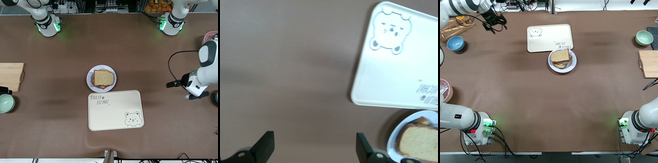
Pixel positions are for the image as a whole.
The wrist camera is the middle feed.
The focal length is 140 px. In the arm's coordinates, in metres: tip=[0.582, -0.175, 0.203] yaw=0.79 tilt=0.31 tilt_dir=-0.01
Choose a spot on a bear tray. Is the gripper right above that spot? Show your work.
Bear tray: at (398, 75)
Spot straight below the gripper: (302, 88)
Error right in the image ≈ 0.277 m
Error up in the image ≈ 0.016 m
Image right, in the arm's axes = (cos(yaw), sin(yaw)) = (cos(0.79), sin(0.79)) = (0.704, 0.710)
Image up, in the arm's axes = (-sin(yaw), cos(yaw)) = (-0.710, 0.704)
Move = error right × image right + error up × image up = 0.277 × (0.704, 0.710) + 0.016 × (-0.710, 0.704) = (0.184, 0.208) m
Goal = tip + move = (0.582, -0.175) + (0.184, 0.208) = (0.766, 0.033) m
Length of the move = √(0.184² + 0.208²) = 0.278 m
Lined up (within 0.02 m)? 0.278 ≥ 0.02, so no
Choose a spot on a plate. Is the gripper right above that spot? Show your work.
Plate: at (392, 143)
Spot straight below the gripper: (302, 88)
Error right in the image ≈ 0.280 m
Error up in the image ≈ -0.211 m
Image right, in the arm's axes = (cos(yaw), sin(yaw)) = (cos(0.79), sin(0.79)) = (0.704, 0.710)
Image up, in the arm's axes = (-sin(yaw), cos(yaw)) = (-0.710, 0.704)
Move = error right × image right + error up × image up = 0.280 × (0.704, 0.710) + (-0.211) × (-0.710, 0.704) = (0.347, 0.050) m
Goal = tip + move = (0.582, -0.175) + (0.347, 0.050) = (0.929, -0.125) m
Length of the move = √(0.347² + 0.050²) = 0.351 m
Lined up (within 0.02 m)? 0.351 ≥ 0.02, so no
